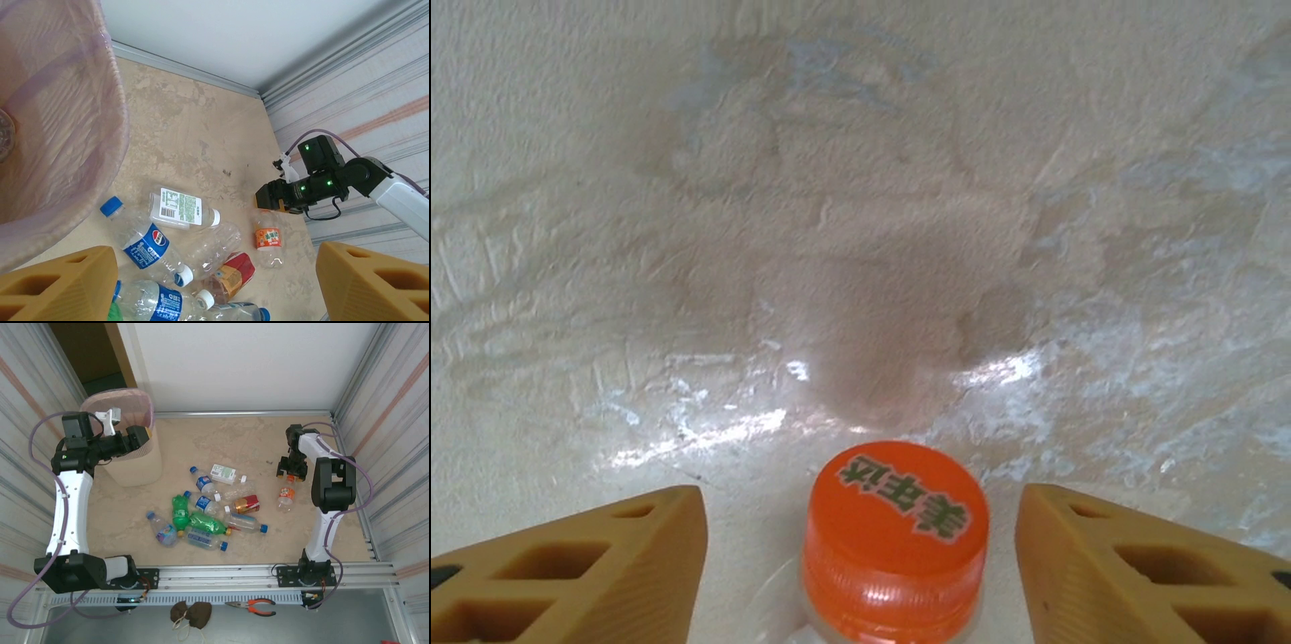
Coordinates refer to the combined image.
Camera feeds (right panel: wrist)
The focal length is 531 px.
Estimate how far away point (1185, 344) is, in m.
0.110
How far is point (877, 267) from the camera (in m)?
0.101
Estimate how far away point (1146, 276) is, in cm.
10.3
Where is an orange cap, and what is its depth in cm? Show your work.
Position in the image: (895, 517)
Opposite edges: (803, 542), (989, 542)
Apparent span = 989 - 803 = 186 px
True span ≈ 2.9 cm
Distance from the camera = focal length * true span / apparent span = 531 * 2.9 / 186 = 8.3 cm
